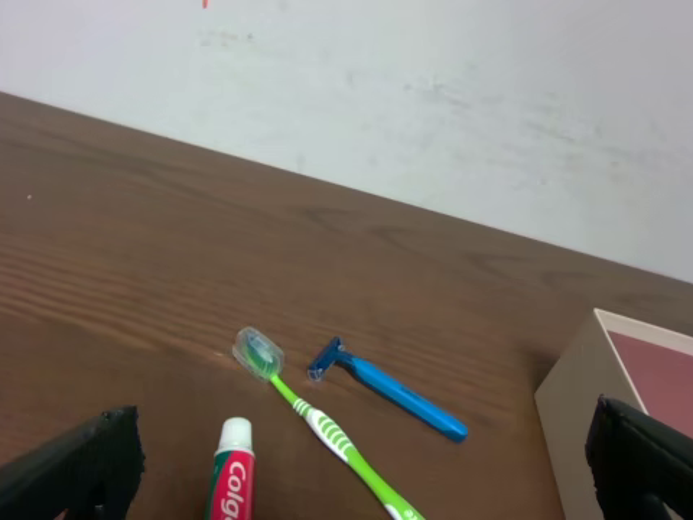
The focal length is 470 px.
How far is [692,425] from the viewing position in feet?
1.182

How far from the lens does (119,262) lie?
37.9 cm

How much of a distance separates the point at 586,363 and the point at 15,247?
1.409 ft

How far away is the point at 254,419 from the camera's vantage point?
28.8 cm

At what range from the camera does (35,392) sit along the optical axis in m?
0.267

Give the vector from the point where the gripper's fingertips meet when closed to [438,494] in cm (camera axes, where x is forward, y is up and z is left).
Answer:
(18.2, -10.6, -5.4)

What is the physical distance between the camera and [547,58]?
520mm

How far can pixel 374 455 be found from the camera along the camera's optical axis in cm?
28.8

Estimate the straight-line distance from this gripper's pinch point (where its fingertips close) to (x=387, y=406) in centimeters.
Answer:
24.0

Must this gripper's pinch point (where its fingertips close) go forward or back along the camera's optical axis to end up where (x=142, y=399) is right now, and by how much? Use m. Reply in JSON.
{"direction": "forward", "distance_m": 0.186}

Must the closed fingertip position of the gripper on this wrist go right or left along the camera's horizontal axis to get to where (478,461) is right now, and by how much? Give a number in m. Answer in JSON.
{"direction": "right", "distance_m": 0.086}

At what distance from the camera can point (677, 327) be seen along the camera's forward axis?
536 mm

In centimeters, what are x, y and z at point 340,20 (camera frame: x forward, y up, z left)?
(51.8, 26.5, 0.7)

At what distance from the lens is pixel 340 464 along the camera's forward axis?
10.87 inches

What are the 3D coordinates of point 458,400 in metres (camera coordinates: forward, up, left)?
(0.346, -0.105, -0.083)

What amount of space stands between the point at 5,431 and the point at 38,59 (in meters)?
0.498

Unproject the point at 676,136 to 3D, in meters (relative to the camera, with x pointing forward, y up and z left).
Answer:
(0.553, 0.150, -0.399)

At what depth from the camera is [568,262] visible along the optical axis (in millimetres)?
606

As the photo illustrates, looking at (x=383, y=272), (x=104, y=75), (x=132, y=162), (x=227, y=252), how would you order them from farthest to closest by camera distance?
(x=104, y=75), (x=132, y=162), (x=383, y=272), (x=227, y=252)

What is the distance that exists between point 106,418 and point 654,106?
2.109 feet

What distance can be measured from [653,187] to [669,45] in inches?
6.69

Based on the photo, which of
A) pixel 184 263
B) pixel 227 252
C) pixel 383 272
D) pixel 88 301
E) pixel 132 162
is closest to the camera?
pixel 88 301

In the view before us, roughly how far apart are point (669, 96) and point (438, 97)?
0.873 feet

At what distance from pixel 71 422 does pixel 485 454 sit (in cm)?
25.3

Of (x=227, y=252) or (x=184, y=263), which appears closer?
(x=184, y=263)

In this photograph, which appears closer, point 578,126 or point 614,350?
point 614,350

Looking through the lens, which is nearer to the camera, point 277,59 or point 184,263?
point 184,263
